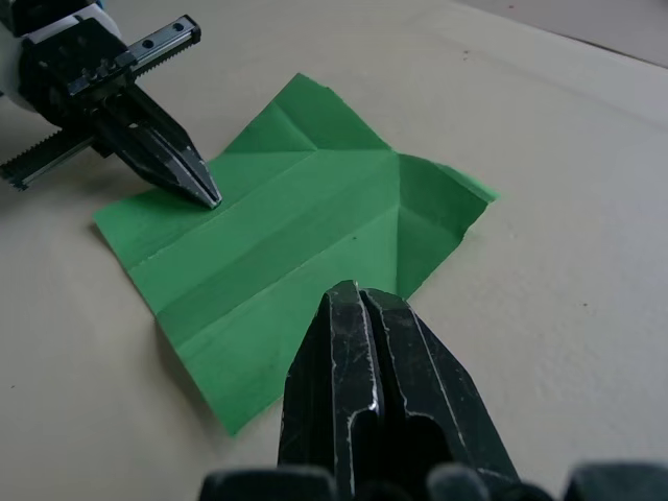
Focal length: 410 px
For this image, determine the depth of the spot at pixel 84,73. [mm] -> Roughly 198 mm.
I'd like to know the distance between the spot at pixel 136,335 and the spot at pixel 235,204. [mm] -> Roughly 82 mm.
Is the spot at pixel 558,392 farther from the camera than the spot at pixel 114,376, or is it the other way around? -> The spot at pixel 114,376.
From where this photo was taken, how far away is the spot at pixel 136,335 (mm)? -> Roughly 182 mm.
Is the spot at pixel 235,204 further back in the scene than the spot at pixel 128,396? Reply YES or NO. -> YES.
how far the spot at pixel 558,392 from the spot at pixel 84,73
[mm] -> Roughly 249 mm.
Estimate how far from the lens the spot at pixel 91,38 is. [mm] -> Roughly 206 mm.
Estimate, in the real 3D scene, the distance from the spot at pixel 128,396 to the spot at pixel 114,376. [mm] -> Roughly 13 mm.
